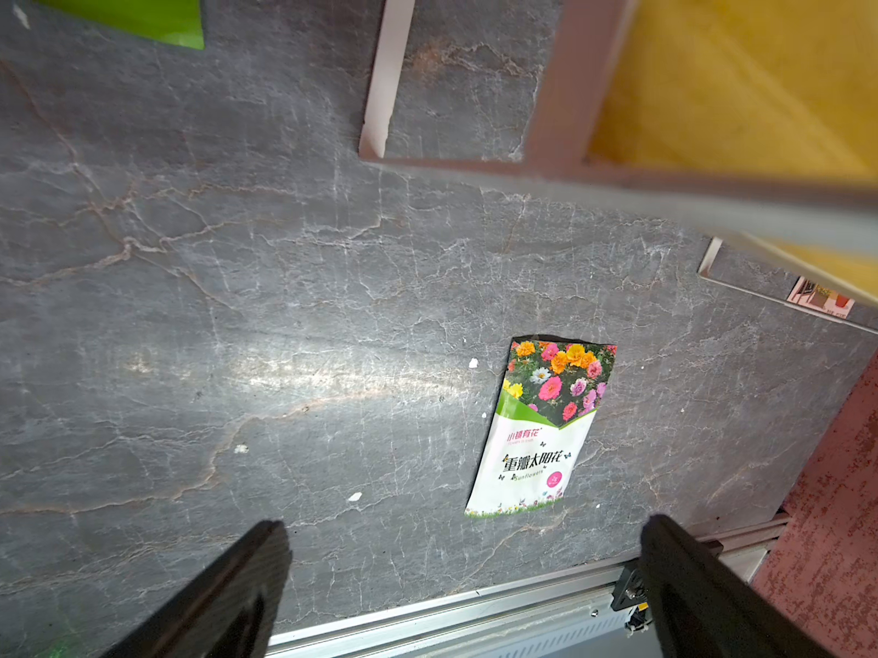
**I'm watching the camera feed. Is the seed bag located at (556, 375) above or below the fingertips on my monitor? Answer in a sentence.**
The seed bag located at (556, 375) appears above the fingertips in the photo.

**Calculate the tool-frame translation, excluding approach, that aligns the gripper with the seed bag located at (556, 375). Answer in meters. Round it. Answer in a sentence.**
Aligning the claw with the seed bag located at (556, 375) in the gripper frame takes 0.07 m to the right and 0.07 m down.

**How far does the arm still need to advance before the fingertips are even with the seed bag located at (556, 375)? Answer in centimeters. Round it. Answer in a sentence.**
For the fingertips to be even with the seed bag located at (556, 375), the arm must advance 17 cm.

